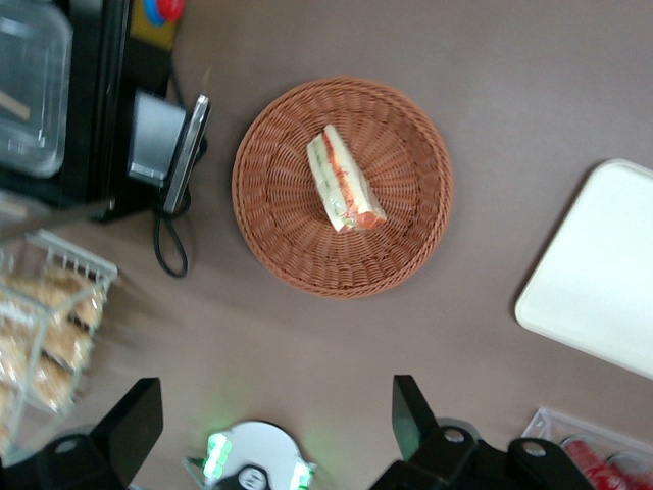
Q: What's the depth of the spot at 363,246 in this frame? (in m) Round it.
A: 0.59m
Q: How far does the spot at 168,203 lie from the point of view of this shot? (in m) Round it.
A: 0.52m
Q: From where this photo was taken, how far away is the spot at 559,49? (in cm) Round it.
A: 50cm
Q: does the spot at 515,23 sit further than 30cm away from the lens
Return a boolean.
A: true
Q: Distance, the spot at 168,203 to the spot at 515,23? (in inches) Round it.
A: 20in
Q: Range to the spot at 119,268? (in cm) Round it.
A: 66cm
